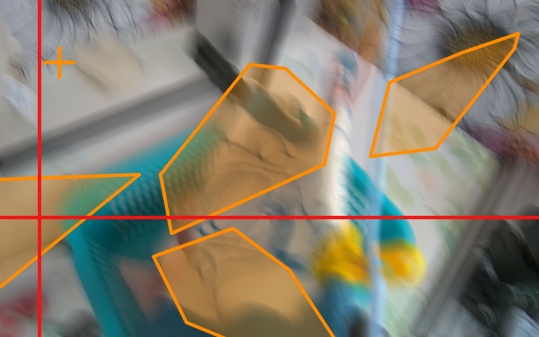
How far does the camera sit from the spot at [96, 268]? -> 10.6 in
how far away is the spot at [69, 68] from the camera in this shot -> 20.3 in
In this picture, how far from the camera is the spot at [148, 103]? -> 19.1 in
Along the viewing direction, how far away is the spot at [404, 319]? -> 18.0 in
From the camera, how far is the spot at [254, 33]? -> 24.1 in
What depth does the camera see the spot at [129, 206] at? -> 14.0 in
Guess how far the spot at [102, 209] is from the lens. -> 12.8 in
